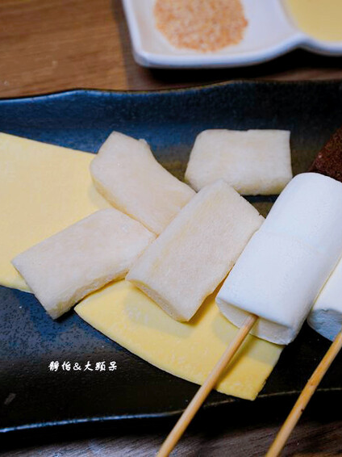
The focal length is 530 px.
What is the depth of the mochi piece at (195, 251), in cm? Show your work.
Edge pixels: (242, 196), (153, 302)
True size ≈ 5.7 cm
Apparent size = √((242 − 153)² + (302 − 196)²) = 138 px
Distance = focal length × true size ÷ apparent size = 530 × 5.7 ÷ 138 = 21.9 cm
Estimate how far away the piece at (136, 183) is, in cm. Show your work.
Edge pixels: (100, 147), (176, 215)
True size ≈ 4.6 cm
Apparent size = √((176 − 100)² + (215 − 147)²) = 102 px
Distance = focal length × true size ÷ apparent size = 530 × 4.6 ÷ 102 = 23.9 cm
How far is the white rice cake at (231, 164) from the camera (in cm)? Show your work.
Edge pixels: (187, 164), (291, 165)
True size ≈ 4.8 cm
Apparent size = √((291 − 187)² + (165 − 164)²) = 104 px
Distance = focal length × true size ÷ apparent size = 530 × 4.8 ÷ 104 = 24.5 cm
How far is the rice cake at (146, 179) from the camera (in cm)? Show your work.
Edge pixels: (100, 146), (178, 213)
True size ≈ 4.6 cm
Apparent size = √((178 − 100)² + (213 − 146)²) = 103 px
Distance = focal length × true size ÷ apparent size = 530 × 4.6 ÷ 103 = 23.7 cm
